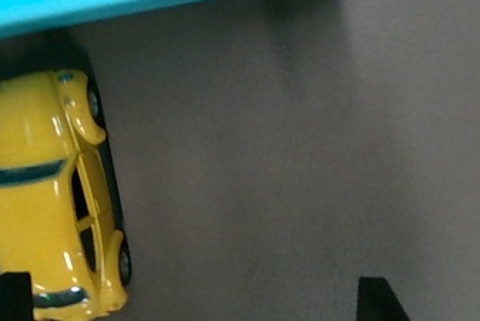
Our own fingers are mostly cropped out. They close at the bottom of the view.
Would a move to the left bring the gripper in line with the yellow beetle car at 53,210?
yes
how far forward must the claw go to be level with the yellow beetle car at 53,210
4.3 cm
